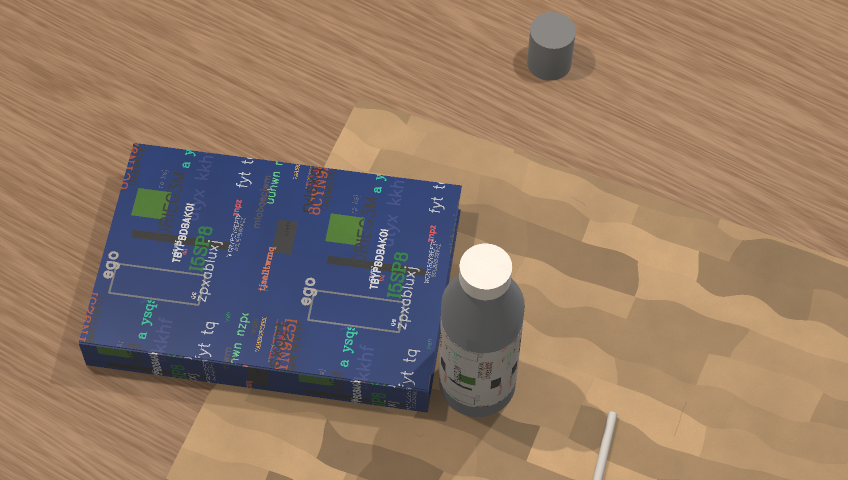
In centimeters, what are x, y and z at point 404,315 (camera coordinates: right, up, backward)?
(-1.2, -4.8, -114.5)

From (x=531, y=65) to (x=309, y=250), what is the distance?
226 mm

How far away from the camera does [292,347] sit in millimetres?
1133

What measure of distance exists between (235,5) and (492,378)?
377 mm

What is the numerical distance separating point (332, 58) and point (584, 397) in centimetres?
31.5

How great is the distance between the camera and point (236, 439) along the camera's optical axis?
3.725 ft

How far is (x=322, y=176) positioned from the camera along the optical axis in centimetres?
119.7

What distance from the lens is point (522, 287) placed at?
1.192 meters

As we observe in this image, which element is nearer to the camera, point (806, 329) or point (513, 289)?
point (513, 289)

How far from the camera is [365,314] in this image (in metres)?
1.145

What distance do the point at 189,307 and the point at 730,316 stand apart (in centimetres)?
35.2

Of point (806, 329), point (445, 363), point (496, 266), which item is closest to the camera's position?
point (496, 266)

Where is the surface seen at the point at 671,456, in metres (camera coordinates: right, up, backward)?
(0.155, -0.136, -1.132)

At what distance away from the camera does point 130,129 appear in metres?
1.255

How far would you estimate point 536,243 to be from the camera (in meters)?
1.209

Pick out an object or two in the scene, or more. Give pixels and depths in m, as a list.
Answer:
- bottle (480,333): 1.050 m

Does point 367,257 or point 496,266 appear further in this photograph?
point 367,257

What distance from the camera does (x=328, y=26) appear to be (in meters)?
1.301
